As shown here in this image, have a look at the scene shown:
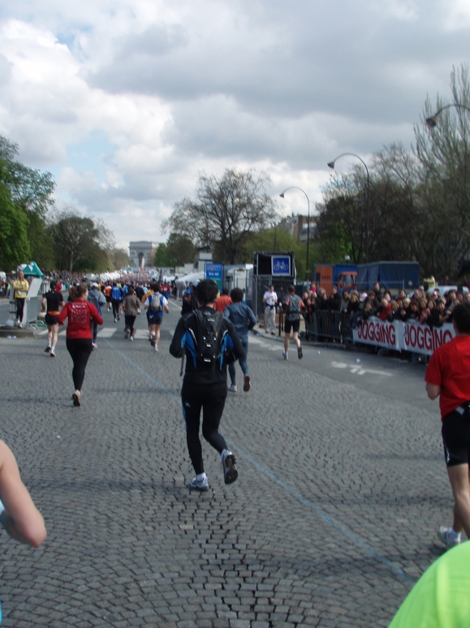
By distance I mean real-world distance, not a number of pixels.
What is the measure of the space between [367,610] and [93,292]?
1833cm

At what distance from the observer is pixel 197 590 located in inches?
165

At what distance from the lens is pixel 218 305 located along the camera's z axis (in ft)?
44.8

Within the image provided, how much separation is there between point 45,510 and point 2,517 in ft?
12.1

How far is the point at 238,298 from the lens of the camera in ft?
39.9

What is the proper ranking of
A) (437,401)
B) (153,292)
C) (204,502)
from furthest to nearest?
(153,292), (437,401), (204,502)

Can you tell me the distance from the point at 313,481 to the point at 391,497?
31.0 inches

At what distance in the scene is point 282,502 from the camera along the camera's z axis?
606cm

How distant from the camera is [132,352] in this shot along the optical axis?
19.3m

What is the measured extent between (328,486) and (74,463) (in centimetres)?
255

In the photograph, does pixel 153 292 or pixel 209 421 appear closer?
pixel 209 421

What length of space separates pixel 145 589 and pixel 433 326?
13709 mm

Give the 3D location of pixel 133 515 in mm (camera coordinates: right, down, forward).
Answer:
(-788, 1563, 5617)

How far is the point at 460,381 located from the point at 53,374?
430 inches

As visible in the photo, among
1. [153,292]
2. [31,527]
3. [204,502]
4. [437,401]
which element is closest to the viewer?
[31,527]

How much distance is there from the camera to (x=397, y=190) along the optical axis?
198 ft

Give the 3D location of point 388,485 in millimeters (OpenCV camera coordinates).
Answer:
(1421, 1587, 6742)

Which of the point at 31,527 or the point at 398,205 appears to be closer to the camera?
the point at 31,527

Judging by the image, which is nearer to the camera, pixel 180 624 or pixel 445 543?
pixel 180 624

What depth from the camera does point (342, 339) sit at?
23287mm

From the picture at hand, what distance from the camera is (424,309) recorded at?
1767 cm

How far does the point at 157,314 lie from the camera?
1989cm

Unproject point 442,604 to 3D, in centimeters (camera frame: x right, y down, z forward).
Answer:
(34, 47, 118)
